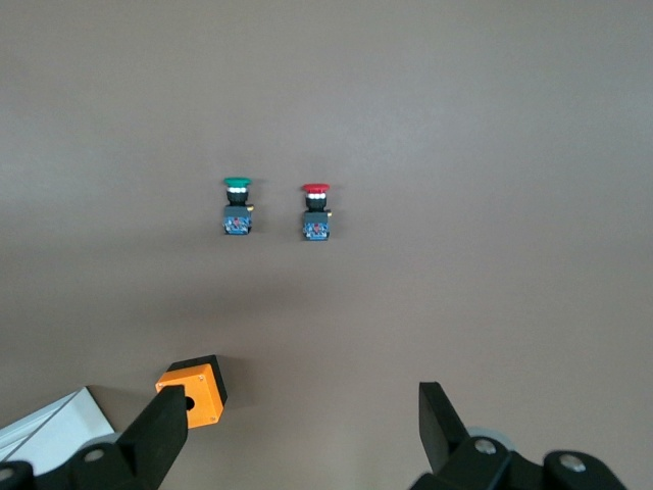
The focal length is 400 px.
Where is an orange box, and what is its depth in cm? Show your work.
Position in the image: (200, 380)
Opposite edges: (185, 361), (198, 425)
Apparent span = √((198 − 185)² + (425 − 361)²) = 65 px
Physical span ≈ 9.5 cm
Distance = focal length × physical span ÷ apparent span = 400 × 9.5 ÷ 65 = 58.5 cm
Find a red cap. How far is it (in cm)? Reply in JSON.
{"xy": [311, 188], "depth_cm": 54.8}
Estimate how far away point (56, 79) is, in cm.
53.4
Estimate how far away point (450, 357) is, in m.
0.623
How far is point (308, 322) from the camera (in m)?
0.607
